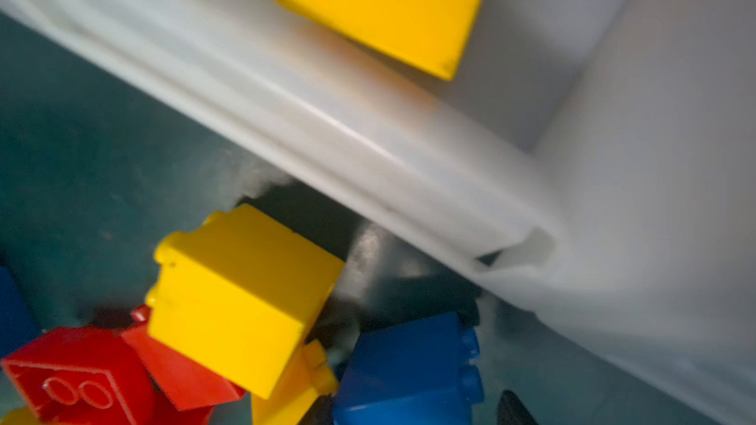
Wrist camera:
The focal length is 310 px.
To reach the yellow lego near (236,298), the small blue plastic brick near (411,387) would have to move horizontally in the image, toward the left.
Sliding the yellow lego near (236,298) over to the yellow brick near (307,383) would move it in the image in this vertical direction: down.
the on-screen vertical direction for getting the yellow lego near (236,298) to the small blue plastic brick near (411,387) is down
